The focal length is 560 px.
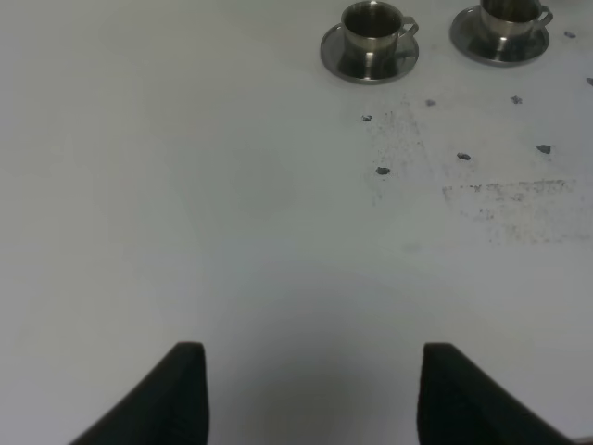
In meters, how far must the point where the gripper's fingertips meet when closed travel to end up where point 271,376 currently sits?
0.247

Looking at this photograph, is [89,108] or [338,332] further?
[89,108]

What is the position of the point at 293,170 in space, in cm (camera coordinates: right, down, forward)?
(-0.7, -4.7, 46.7)

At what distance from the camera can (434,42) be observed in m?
0.567

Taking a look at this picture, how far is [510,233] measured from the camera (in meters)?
0.426

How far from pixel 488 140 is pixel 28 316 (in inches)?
15.17

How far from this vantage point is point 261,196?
451 millimetres

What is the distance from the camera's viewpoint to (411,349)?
1.216ft

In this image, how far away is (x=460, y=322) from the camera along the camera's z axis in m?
0.383

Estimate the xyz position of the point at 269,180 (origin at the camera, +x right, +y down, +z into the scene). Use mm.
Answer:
(-27, -37, 461)

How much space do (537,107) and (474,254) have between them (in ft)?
0.589

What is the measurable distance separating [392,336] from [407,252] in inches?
2.75

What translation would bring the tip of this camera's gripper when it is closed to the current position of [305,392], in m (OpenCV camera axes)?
(-0.001, 0.075, 0.231)

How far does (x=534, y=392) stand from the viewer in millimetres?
353

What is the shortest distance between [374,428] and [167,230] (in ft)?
0.687

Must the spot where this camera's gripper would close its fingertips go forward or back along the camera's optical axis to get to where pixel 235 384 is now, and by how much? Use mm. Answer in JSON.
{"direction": "forward", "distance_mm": 234}

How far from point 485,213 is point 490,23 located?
20.4cm

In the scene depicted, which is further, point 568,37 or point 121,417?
point 568,37

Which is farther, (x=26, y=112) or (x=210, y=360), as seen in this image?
(x=26, y=112)

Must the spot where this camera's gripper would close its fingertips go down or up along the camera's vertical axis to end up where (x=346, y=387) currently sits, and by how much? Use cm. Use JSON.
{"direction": "down", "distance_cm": 7.2}

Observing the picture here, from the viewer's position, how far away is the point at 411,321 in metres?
0.383

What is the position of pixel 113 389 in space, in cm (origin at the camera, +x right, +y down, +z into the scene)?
(-11.9, 10.3, 35.7)

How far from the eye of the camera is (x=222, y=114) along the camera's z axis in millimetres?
508

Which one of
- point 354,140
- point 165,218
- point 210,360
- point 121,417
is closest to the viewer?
point 121,417

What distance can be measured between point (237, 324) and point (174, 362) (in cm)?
27.9

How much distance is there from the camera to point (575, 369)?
362 mm

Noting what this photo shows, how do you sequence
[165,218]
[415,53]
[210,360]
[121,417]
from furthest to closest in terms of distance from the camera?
[415,53] > [165,218] > [210,360] > [121,417]
